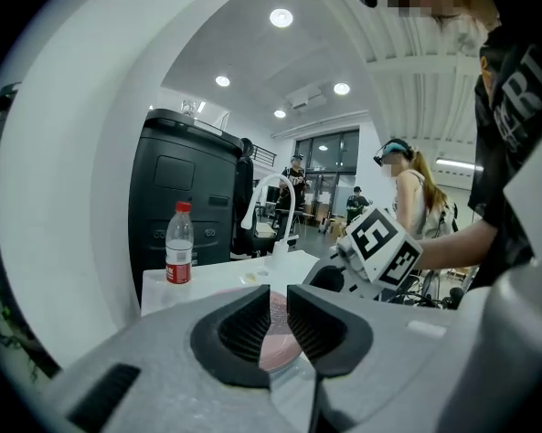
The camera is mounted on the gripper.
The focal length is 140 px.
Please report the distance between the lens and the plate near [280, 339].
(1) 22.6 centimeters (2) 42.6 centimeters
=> (1)
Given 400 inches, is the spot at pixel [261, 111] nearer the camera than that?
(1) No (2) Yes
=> (2)
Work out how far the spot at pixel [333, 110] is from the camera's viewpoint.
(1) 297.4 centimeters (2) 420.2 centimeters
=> (2)
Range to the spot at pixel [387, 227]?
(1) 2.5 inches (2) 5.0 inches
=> (2)
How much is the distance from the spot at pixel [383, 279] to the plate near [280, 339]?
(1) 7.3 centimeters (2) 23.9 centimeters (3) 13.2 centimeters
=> (2)
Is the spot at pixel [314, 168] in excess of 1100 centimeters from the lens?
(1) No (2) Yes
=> (1)
